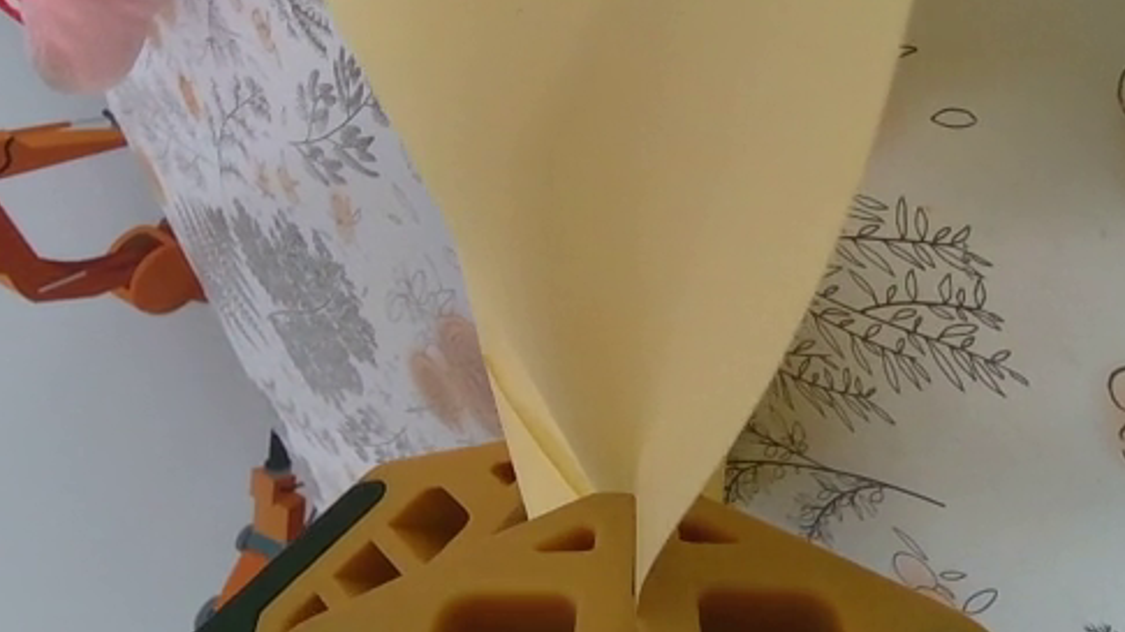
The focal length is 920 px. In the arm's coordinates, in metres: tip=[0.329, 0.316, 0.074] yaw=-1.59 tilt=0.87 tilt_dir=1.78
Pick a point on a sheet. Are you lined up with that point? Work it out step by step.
Sheet: pixel (1089, 431)
Spot straight below the gripper: (961, 285)
Error right in the image ≈ 0.021 m
Error up in the image ≈ -0.012 m
Image right, in the arm's axes = (cos(yaw), sin(yaw)) = (cos(-1.59), sin(-1.59)) = (-0.019, -1.000)
Image up, in the arm's axes = (-sin(yaw), cos(yaw)) = (1.000, -0.019)
Move = error right * image right + error up * image up = 0.021 * (-0.019, -1.000) + (-0.012) * (1.000, -0.019) = (-0.012, -0.021) m
Target = tip + move = (0.329, 0.316) + (-0.012, -0.021) = (0.317, 0.295) m
Length of the move = sqrt((-0.012)^2 + (-0.021)^2) = 0.024 m
Lined up (within 0.02 m)? 0.024 >= 0.02, so no
